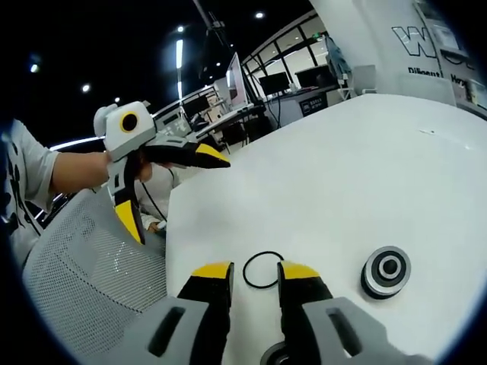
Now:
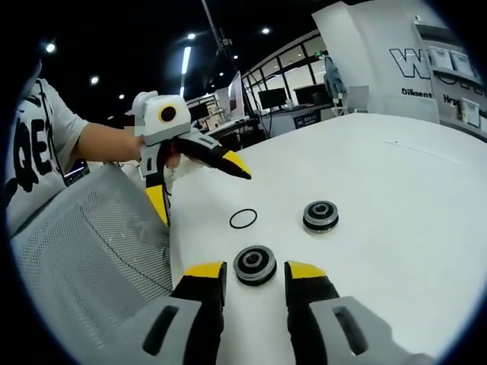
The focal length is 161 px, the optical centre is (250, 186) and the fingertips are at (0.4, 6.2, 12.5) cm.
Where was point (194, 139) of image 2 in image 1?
[161, 143]
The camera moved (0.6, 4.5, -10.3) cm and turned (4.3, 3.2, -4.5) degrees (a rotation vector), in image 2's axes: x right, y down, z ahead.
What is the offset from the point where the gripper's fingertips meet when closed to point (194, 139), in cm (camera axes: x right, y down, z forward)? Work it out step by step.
Same point in image 1: (161, 143)
Lens distortion: large, but it has little effect on this depth
Corrected for the turn = (161, 143) rotated by (-4.3, -3.2, 4.5) degrees = (154, 147)
Parallax in x = 154 - 194 = -40 px
Pixels from centre = 154 - 250 = -96 px
Depth = (focal length * move right - pixels from centre * move ahead) / parallax = (161 * 0.6 - (-96) * (-10.3)) / (-40) = (96.6 - 988.8) / (-40) = -892.2 / (-40) = 22.3 cm
Right of the camera: about -8.4 cm
Down from the camera: about -7.0 cm
Offset = (right, down, depth) - fingertips = (-8.4, -7.0, 22.3) - (0.4, 6.2, 12.5) = (-8.8, -13.2, 9.8) cm
Between the fingers? no
